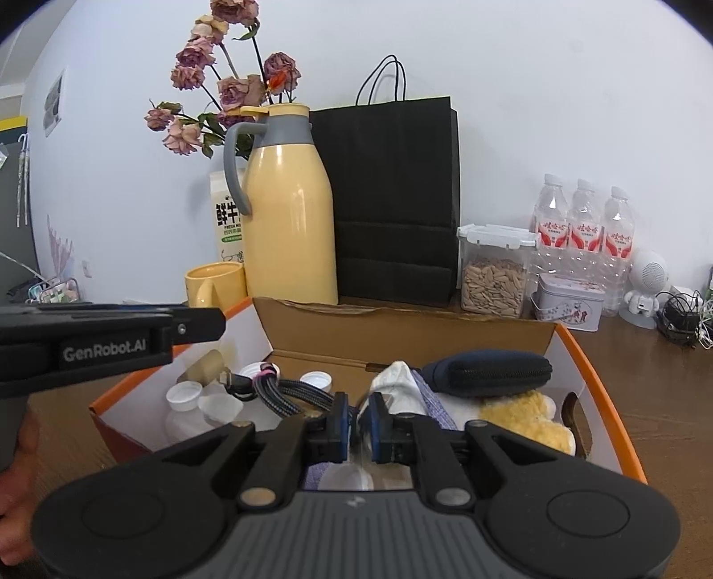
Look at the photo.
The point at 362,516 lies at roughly 0.05 meters from the camera.
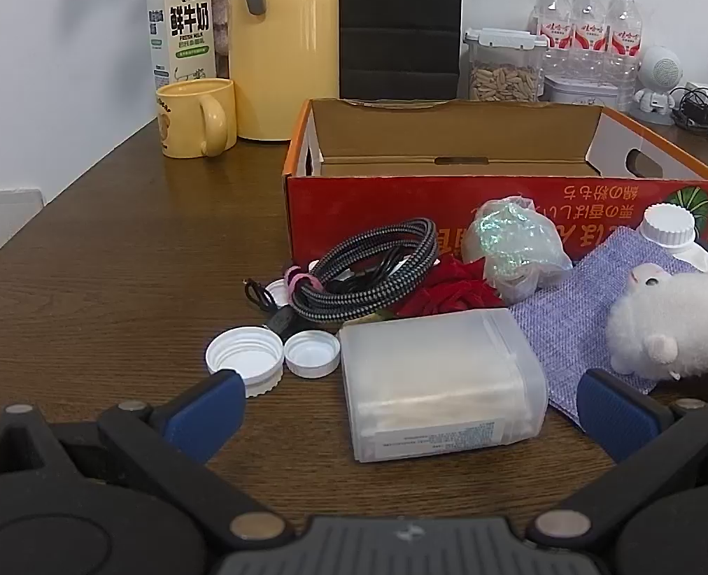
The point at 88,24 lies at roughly 0.76 meters from the camera.
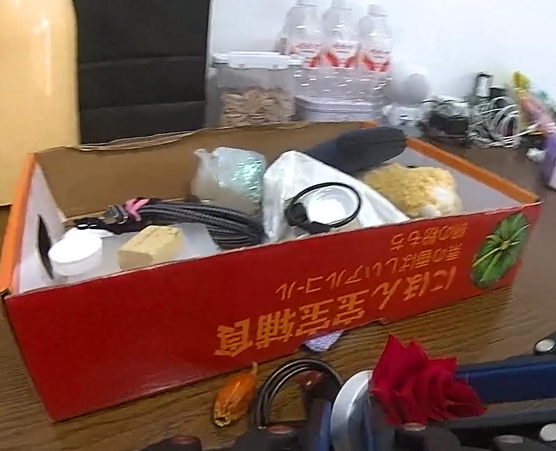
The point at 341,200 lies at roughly 0.28 meters from the camera.
